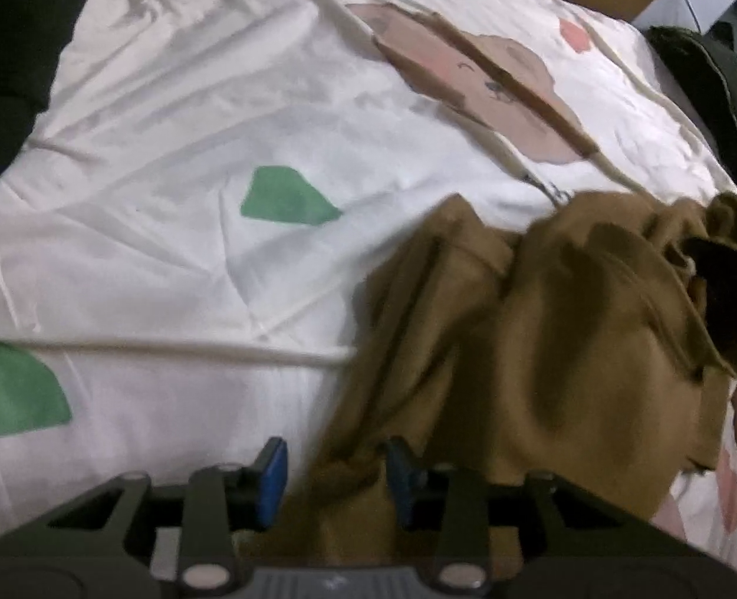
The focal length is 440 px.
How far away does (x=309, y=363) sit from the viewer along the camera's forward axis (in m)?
0.212

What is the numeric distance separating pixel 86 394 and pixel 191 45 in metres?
0.255

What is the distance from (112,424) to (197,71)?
236mm

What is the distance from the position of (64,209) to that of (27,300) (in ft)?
0.186

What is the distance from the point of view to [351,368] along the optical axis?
8.08 inches

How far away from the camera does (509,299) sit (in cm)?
19.6

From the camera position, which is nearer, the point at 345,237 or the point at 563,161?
the point at 345,237

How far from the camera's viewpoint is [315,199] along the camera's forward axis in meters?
0.250

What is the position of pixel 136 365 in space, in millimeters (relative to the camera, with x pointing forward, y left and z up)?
(185, 110, -29)

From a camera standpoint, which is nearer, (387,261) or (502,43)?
(387,261)

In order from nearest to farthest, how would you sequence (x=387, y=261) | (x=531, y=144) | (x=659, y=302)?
(x=659, y=302), (x=387, y=261), (x=531, y=144)

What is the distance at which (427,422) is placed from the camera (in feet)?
0.573

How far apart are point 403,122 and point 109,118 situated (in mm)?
197

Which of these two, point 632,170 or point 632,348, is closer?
point 632,348

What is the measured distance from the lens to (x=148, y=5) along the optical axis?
27.7cm

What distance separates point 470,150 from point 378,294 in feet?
0.477

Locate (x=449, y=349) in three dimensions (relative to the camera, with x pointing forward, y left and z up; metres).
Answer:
(0.190, -0.036, -0.022)

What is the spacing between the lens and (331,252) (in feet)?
0.788

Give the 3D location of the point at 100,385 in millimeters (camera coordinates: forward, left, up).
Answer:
(176, 126, -38)

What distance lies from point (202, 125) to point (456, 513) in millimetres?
257

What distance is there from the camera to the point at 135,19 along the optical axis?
0.264 metres

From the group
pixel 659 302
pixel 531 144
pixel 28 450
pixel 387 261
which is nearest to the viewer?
pixel 28 450

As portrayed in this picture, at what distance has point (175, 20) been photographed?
0.276 m
